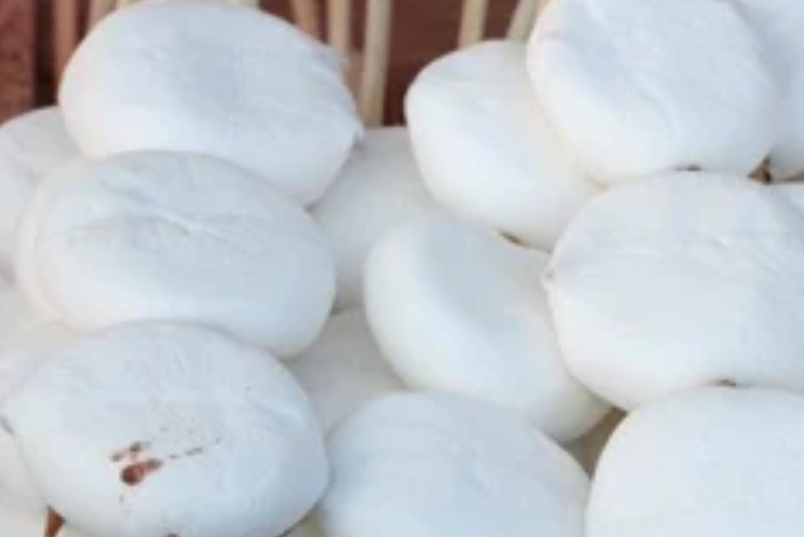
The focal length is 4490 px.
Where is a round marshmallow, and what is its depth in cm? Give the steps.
Pixel: (172, 439)
Opposite edges: (1, 405), (323, 480)
Size in pixels = sqrt((323 - 1)^2 + (480 - 405)^2) = 331 px
Physical size: about 6.1 cm
Depth = focal length * physical size / size in pixels = 4490 * 6.1 / 331 = 82.7 cm
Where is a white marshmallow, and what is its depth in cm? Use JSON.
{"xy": [747, 507], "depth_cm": 83.9}
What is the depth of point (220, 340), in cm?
85.2
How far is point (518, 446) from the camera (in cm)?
87.1
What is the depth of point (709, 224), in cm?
88.6
